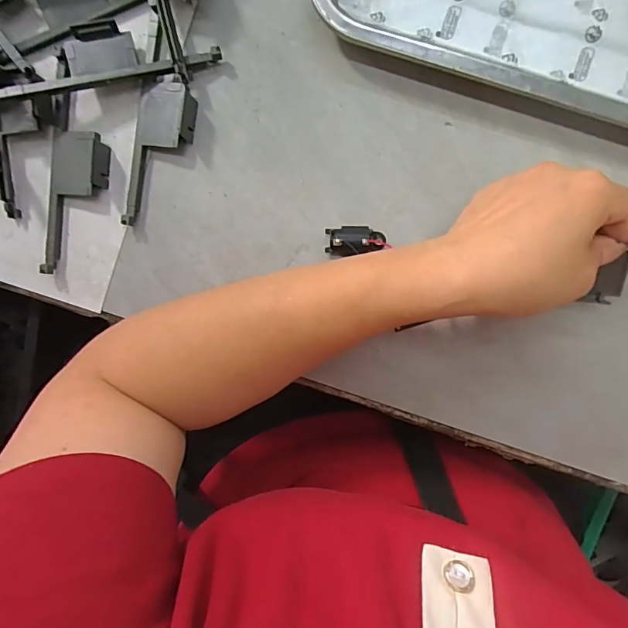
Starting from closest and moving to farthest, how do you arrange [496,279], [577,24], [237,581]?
[237,581] → [496,279] → [577,24]

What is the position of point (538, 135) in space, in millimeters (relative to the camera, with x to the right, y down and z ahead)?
(140, -111, 288)

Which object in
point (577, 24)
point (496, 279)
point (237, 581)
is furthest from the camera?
point (577, 24)

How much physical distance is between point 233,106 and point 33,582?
266 mm

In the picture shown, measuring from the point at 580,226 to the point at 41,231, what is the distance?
1.029 ft

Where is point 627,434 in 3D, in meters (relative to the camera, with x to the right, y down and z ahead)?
(0.194, 0.075, 0.287)

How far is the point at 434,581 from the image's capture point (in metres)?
0.207

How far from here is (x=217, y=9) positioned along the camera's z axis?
0.297 m

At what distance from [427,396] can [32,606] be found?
224 mm

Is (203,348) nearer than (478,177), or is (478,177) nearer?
(203,348)

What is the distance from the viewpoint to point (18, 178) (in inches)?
11.93

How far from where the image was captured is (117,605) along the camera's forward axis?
157mm

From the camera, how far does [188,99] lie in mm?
291

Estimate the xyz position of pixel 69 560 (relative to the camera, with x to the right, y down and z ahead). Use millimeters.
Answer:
(-85, 86, 161)

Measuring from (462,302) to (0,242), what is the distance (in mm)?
298

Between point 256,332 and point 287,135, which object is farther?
point 287,135

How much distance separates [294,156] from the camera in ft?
0.958

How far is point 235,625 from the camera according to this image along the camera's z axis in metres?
0.171

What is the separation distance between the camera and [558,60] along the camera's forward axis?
0.938 feet

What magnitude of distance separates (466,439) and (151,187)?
0.860 ft

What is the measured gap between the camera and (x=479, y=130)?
0.290 meters

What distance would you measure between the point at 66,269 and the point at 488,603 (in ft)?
0.991
